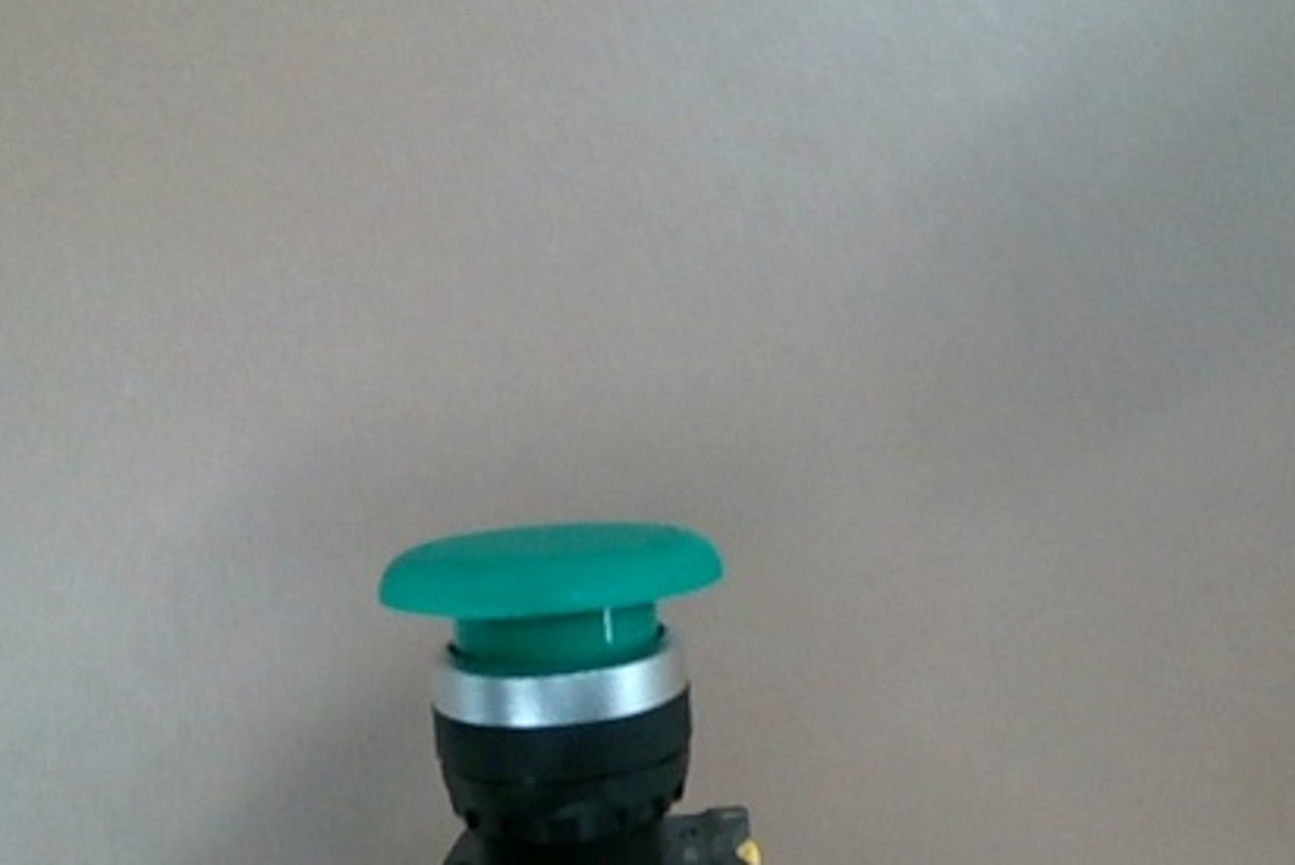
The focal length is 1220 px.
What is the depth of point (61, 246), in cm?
30.9
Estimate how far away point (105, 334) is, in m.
0.314
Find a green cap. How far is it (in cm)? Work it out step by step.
Pixel: (545, 599)
Endpoints: (402, 611), (706, 586)
Size in pixels = sqrt((706 - 402)**2 + (611 - 586)**2) = 305 px
Actual size ~ 3.6 cm
Distance = focal length * actual size / size in pixels = 1220 * 3.6 / 305 = 14.4 cm
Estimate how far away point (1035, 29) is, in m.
0.301
